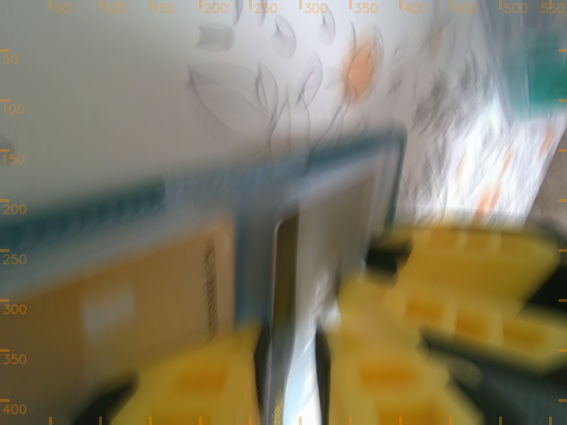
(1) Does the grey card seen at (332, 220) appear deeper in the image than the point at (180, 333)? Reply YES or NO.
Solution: YES
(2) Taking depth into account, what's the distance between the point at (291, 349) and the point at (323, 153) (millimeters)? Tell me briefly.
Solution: Around 61 millimetres.
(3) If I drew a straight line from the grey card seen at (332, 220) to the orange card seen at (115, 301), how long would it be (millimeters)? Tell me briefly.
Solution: ~61 millimetres
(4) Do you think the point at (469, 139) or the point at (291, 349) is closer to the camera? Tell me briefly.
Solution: Closer: the point at (291, 349)
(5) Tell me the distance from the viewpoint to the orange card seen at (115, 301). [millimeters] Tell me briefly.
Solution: It's 59 millimetres away.
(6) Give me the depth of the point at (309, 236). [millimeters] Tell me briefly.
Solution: 93 millimetres.
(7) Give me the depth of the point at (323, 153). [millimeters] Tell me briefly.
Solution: Close to 99 millimetres.
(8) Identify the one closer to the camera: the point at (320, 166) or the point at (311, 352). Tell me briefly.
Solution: Pretty sure it's the point at (320, 166).
